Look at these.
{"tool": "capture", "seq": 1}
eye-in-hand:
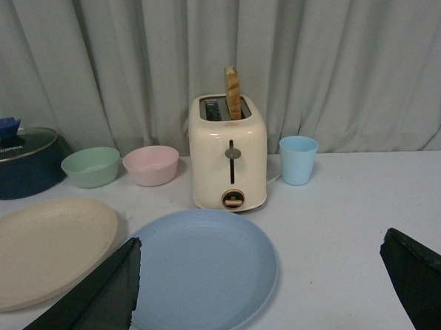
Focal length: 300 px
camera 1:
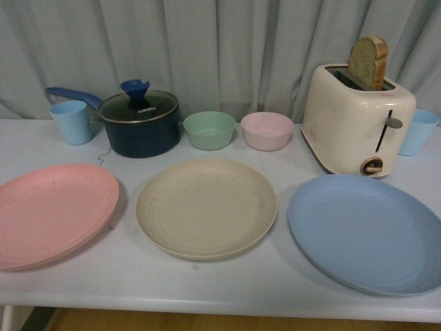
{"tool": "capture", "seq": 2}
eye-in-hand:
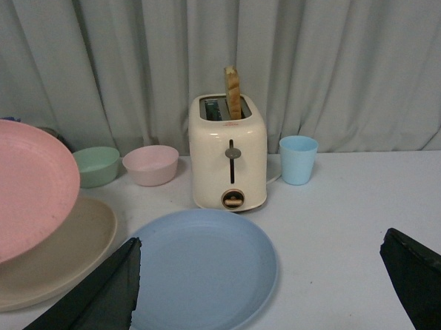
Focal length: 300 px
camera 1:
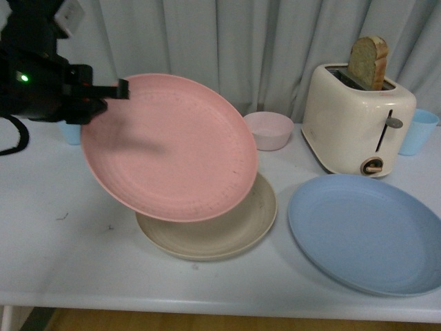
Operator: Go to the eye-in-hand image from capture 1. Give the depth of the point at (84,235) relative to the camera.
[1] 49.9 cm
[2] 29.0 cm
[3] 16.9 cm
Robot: 1
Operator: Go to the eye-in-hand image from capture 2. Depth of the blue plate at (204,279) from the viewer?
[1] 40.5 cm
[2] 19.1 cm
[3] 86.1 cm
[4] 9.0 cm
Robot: 1
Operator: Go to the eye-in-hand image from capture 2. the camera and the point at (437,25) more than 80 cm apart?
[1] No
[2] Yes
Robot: 1
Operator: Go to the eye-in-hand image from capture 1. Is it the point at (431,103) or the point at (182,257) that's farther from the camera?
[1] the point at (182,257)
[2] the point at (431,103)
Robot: 2
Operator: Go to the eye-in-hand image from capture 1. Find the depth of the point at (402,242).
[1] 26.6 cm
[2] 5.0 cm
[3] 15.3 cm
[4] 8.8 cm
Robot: 4
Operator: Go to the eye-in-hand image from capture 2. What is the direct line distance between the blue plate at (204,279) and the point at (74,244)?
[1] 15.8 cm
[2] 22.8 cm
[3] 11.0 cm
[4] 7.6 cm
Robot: 2
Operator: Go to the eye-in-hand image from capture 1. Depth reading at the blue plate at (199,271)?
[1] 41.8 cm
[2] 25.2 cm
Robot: 1
